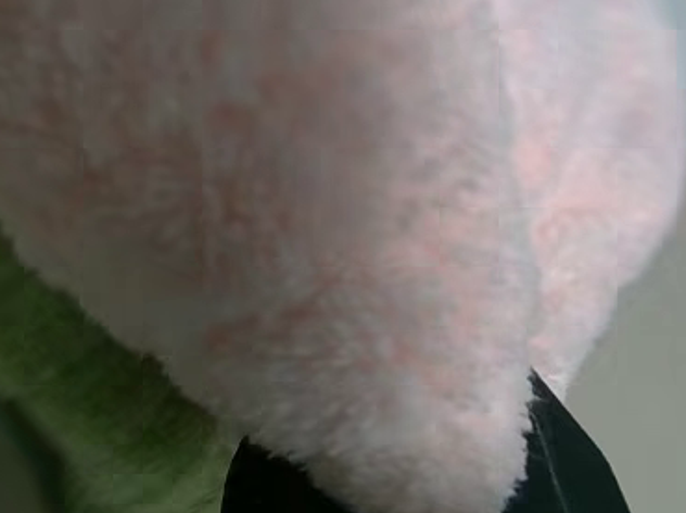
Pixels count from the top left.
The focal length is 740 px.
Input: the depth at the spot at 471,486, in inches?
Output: 2.4 inches
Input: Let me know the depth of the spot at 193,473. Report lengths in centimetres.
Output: 9.1 centimetres
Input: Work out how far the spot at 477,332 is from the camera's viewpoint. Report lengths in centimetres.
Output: 6.1 centimetres
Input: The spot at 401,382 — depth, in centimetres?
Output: 5.9 centimetres
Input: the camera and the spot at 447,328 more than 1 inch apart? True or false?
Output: true
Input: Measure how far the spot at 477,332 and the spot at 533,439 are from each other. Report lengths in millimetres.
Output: 11 millimetres
